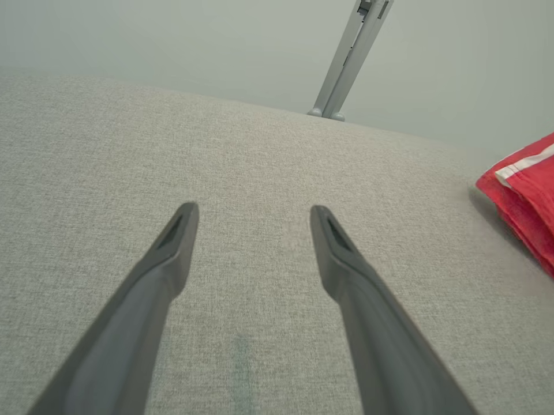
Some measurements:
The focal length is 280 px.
distance camera pixel (479, 126)
Measure in centimeters.
79.1
Determine the distance from pixel (290, 125) to pixel (228, 19). Measure in centimeters.
34.8
Could you tell me how far apart pixel (341, 65) and the metal post at (350, 57) really are in centimeters?
2.4
What's the depth of pixel (380, 157) in this frame in centimeters?
35.0
Say the depth of pixel (290, 125). Measure in centimeters.
35.2
Judging from the image, how far is pixel (479, 126) from pixel (405, 201) in centimeters?
67.9
What's the distance to the metal post at (350, 57) from the camera position in centimeters?
63.2
